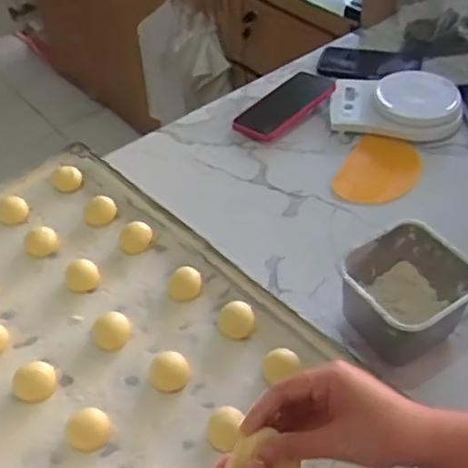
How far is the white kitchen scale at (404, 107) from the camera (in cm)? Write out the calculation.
Endpoints: (329, 106), (462, 106)
Physical size ≈ 19.6 cm
Size in the image = 462 − 329 = 133 px
Focal length ≈ 610 px
Depth = focal length × physical size ÷ size in the image = 610 × 19.6 ÷ 133 = 89.9 cm
